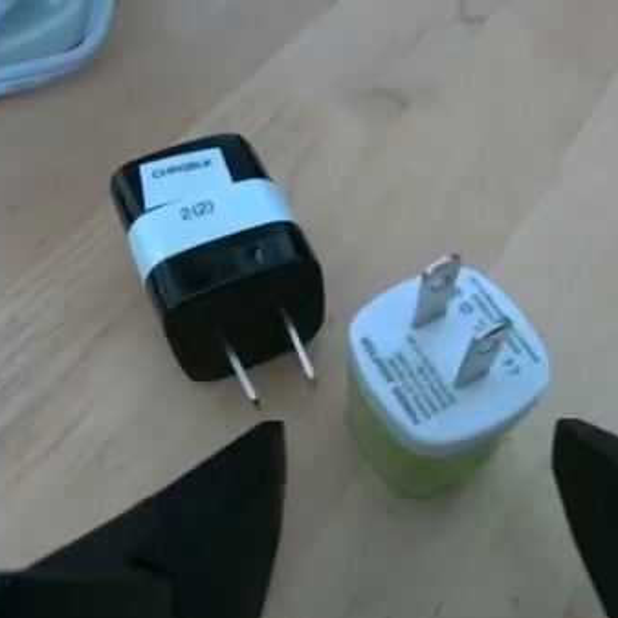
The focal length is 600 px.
If one sentence says the green-and-white plug adapter at pixel (450, 360) is not left of centre and another says the green-and-white plug adapter at pixel (450, 360) is not right of centre, which sentence is wrong, the first or the second?
the second

If someone looks at this photo as it is, which side, left or right, should they search for the green-and-white plug adapter at pixel (450, 360)?
right

